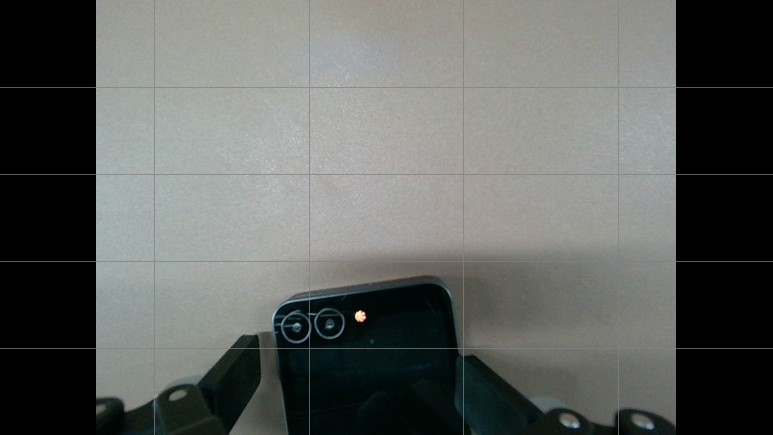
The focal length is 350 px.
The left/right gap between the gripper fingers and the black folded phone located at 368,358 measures 0.1 inches to the right.
